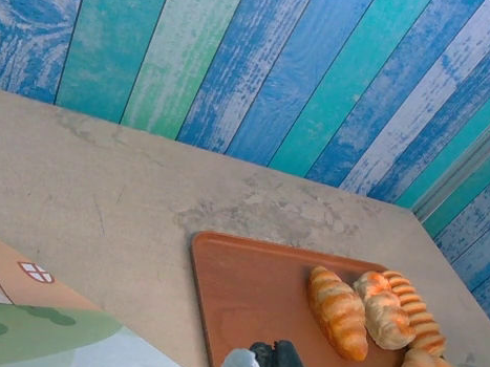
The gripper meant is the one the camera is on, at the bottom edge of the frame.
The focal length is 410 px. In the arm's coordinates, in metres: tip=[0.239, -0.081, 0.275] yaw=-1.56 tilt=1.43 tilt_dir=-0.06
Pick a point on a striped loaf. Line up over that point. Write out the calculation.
Striped loaf: pixel (337, 311)
Going straight down, the gripper lands: below the image
Offset right in the image ~ 0.220 m
Offset up in the image ~ 0.286 m
Image right, in the arm's axes = (cos(yaw), sin(yaw)) = (cos(-1.56), sin(-1.56)) = (0.011, -1.000)
Image up, in the arm's axes = (-sin(yaw), cos(yaw)) = (1.000, 0.011)
Move = offset right * image right + offset up * image up = 0.220 * (0.011, -1.000) + 0.286 * (1.000, 0.011) = (0.288, -0.217) m
New position = tip + move = (0.239, -0.081) + (0.288, -0.217) = (0.527, -0.298) m
Distance to move = sqrt(0.288**2 + (-0.217)**2) = 0.361 m
Lined up to begin with (within 0.02 m)? 0.361 >= 0.02, so no
